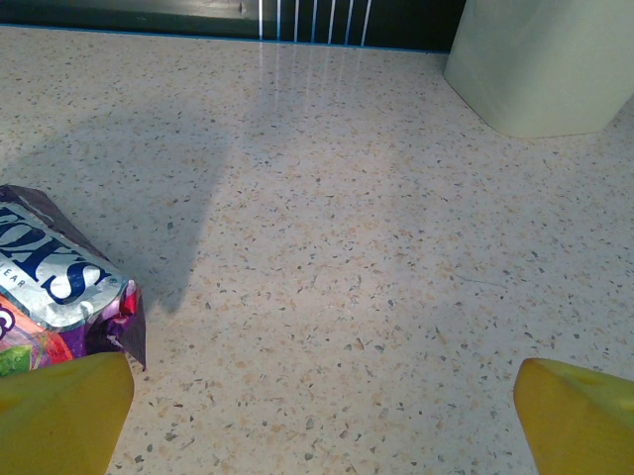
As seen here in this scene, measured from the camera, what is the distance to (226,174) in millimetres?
247

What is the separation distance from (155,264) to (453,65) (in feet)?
1.007

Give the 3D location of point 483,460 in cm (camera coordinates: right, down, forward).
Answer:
(6.6, 8.9, 15.1)

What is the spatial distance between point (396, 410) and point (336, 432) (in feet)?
0.090

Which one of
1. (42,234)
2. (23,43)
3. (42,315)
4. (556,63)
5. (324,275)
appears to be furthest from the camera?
(23,43)

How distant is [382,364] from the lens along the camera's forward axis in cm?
17.3

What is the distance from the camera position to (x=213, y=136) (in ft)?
0.894

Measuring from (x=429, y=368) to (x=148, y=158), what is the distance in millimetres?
209

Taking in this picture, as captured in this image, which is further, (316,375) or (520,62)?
(520,62)

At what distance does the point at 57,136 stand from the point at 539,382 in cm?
30.0

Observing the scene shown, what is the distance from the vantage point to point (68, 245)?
0.157m

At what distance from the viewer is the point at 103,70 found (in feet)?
1.039

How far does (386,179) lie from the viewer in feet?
0.851

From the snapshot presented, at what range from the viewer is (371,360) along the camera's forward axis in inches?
6.87

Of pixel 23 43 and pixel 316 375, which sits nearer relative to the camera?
pixel 316 375

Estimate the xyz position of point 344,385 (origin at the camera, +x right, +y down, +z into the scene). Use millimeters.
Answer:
(12, 64, 166)

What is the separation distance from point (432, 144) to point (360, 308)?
6.25 inches

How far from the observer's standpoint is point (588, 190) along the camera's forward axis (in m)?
0.273

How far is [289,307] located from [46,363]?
99mm

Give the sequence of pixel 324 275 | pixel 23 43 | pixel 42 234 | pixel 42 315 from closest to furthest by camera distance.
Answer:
pixel 42 315, pixel 42 234, pixel 324 275, pixel 23 43

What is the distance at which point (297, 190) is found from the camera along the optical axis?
0.244 meters

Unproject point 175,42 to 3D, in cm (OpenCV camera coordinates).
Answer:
(-13.4, -18.5, 36.3)

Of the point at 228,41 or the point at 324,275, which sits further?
the point at 228,41
